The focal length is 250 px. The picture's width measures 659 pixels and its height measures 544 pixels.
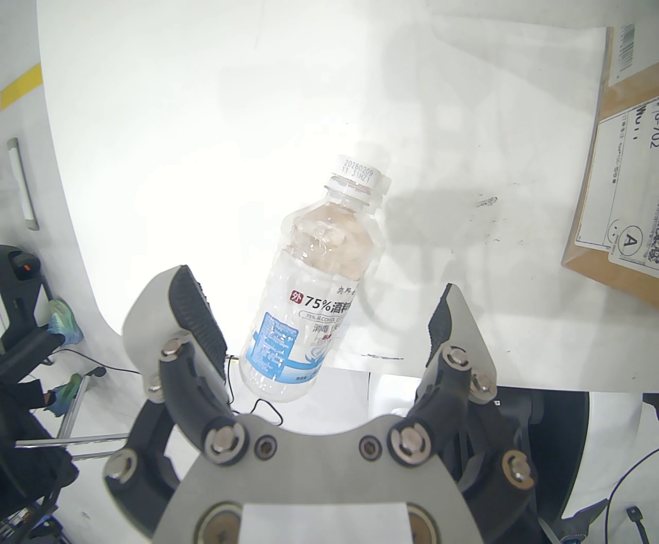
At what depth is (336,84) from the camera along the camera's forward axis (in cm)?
16.7

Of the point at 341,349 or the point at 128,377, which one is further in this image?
the point at 128,377

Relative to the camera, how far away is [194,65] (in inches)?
7.42

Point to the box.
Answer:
[618, 180]

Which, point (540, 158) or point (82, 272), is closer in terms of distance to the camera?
point (540, 158)

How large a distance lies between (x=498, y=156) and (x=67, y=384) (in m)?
2.129

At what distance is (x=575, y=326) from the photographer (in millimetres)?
169

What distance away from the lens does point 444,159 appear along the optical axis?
163 mm

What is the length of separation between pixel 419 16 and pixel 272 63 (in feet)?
0.338

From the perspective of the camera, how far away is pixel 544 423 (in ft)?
1.686

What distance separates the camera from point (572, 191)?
5.92 inches

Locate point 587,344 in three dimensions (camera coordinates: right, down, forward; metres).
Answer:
(0.202, 0.053, 0.170)

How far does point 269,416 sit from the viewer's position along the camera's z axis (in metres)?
1.108

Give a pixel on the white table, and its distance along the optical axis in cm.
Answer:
[206, 129], 20.2 cm

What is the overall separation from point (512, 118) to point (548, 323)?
14.6 centimetres

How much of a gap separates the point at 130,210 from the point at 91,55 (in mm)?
153

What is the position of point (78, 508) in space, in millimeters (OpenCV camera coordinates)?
(-2412, 2331, 2080)

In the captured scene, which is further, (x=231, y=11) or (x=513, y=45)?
(x=231, y=11)

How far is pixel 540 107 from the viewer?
0.141m
